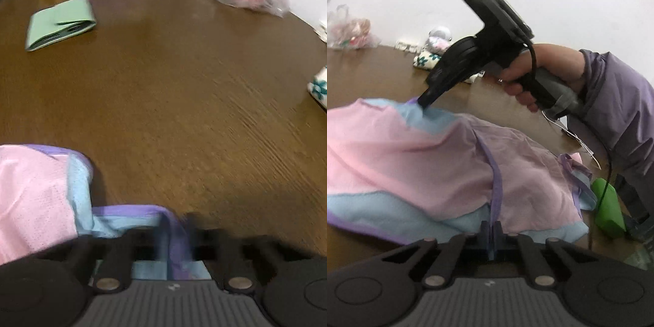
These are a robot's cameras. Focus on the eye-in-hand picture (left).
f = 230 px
estimated depth of the folded green cloth at (x=59, y=24):
27.4 centimeters
nearer to lens (point (x=24, y=104) / the garment at (x=17, y=200)):
the garment at (x=17, y=200)
point (x=224, y=310) range from camera:
4.5 centimeters
range to point (x=42, y=9):
34.3 centimeters
point (x=65, y=218) depth estimate:
15.2 centimeters
distance from camera to point (x=53, y=179):
16.2 centimeters
